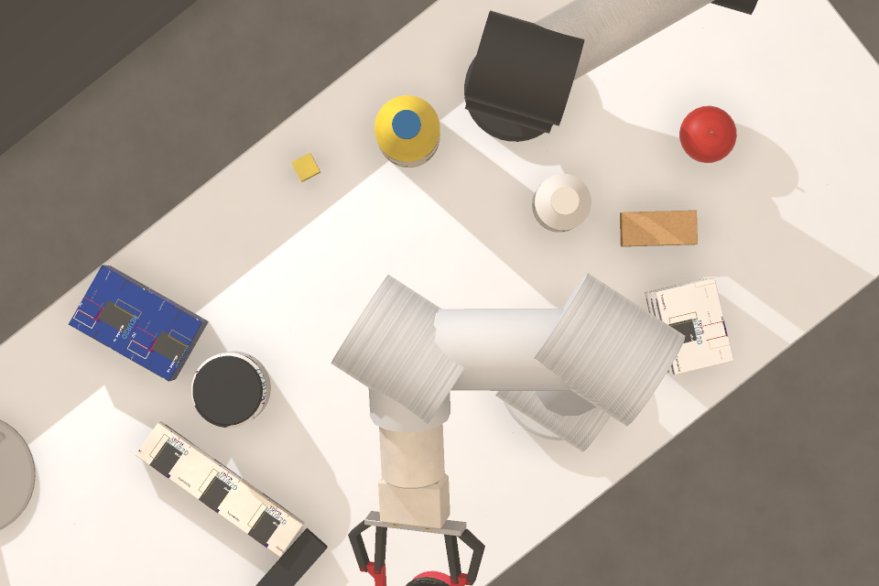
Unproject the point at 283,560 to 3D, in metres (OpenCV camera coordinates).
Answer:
(-0.173, 0.296, 2.925)

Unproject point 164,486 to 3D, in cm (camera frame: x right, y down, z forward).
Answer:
(-30.7, 21.6, 295.1)

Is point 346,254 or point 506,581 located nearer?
point 346,254

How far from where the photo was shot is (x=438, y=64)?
2.95 meters

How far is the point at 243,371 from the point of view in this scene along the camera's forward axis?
284.8cm

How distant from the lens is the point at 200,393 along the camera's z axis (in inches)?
112.11

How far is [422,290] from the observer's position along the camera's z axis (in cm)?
295.2

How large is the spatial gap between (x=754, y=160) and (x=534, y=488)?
0.44 metres

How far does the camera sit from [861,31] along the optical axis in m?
3.87

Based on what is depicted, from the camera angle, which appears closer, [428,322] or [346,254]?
[428,322]

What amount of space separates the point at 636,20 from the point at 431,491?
1.643 ft

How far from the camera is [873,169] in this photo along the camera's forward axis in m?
2.95

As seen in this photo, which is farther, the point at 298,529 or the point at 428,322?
the point at 298,529

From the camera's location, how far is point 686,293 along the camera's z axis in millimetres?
2792

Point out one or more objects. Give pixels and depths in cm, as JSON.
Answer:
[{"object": "block", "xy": [306, 167], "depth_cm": 292.8}, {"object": "box", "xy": [658, 228], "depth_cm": 291.7}]

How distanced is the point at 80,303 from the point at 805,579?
4.640ft

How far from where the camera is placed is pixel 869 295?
386.6 centimetres

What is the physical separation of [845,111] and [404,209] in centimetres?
50.5
